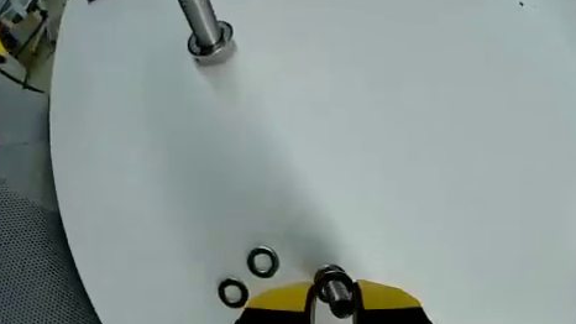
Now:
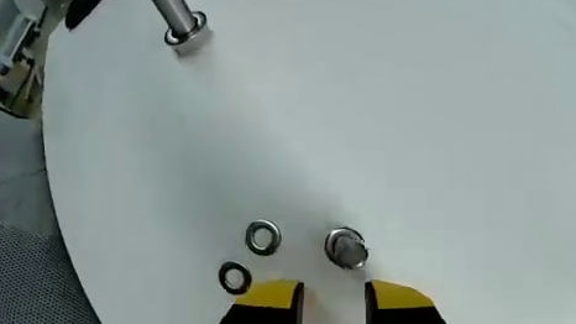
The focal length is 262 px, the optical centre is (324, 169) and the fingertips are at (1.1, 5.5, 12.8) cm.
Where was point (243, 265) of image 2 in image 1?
[242, 282]
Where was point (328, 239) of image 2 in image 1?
[318, 274]
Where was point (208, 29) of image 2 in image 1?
[232, 42]
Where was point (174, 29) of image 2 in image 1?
[199, 37]
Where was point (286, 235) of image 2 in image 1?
[284, 262]
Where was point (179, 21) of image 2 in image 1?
[206, 33]
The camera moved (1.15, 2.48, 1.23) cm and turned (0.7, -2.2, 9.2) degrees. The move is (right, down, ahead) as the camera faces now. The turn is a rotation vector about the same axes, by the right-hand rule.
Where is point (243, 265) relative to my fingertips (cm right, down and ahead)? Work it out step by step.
Same point in image 1: (242, 282)
Lens distortion: too large to triangulate
Depth by eye ~ 13.1 cm
Right of the camera ~ -4.4 cm
Down from the camera ~ 5.2 cm
Offset = (right, down, depth) - fingertips = (-4.4, 5.2, 13.1) - (1.1, 5.5, 12.8) = (-5.5, -0.3, 0.3) cm
Between the fingers? no
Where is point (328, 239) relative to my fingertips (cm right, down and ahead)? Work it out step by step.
Same point in image 1: (318, 274)
Lens distortion: too large to triangulate
Depth by eye ~ 13.4 cm
Right of the camera = (x - centre x) * depth / focal length = (328 - 324) * 13.4 / 262 = 0.2 cm
Down from the camera = (y - centre y) * depth / focal length = (239 - 169) * 13.4 / 262 = 3.6 cm
Offset = (right, down, depth) - fingertips = (0.2, 3.6, 13.4) - (1.1, 5.5, 12.8) = (-0.9, -1.9, 0.6) cm
Between the fingers? no
